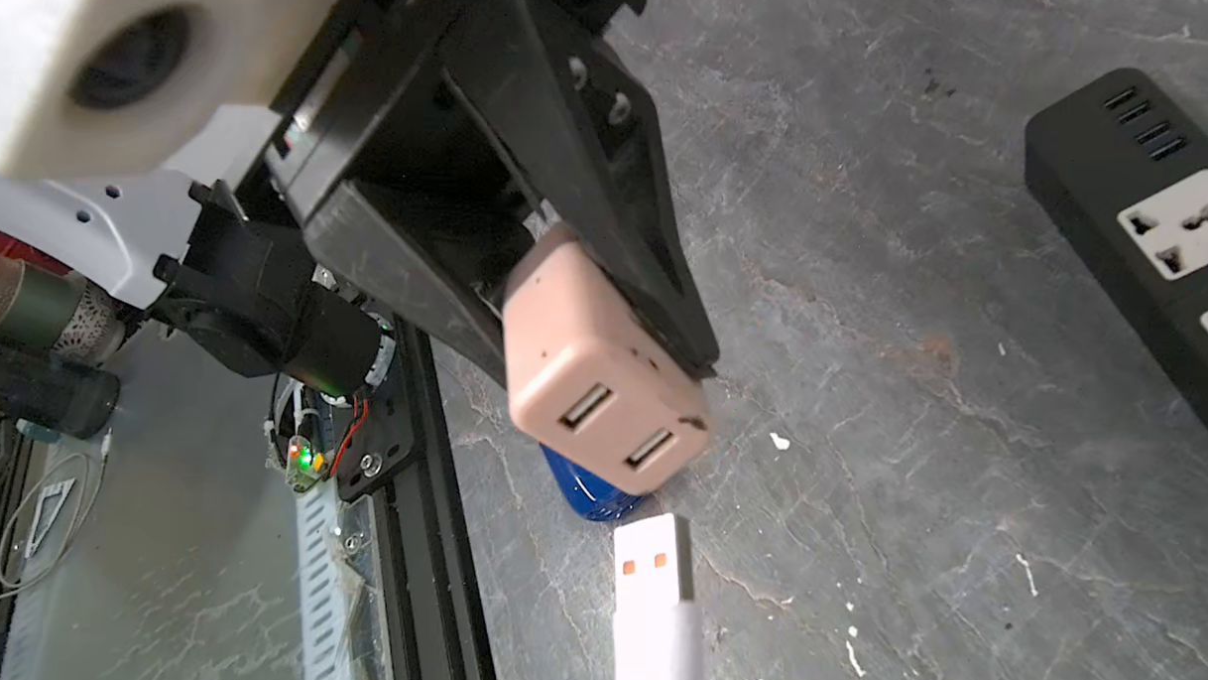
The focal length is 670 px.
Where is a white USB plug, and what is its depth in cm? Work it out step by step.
Pixel: (654, 621)
Endpoints: (615, 659), (703, 658)
Size in pixels = √((703 − 615)² + (659 − 658)²) = 88 px
Real size ≈ 1.3 cm
Depth = focal length × real size ÷ size in pixels = 670 × 1.3 ÷ 88 = 9.9 cm
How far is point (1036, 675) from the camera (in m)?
0.243
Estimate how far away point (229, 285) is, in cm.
37.8
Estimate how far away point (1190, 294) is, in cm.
23.8
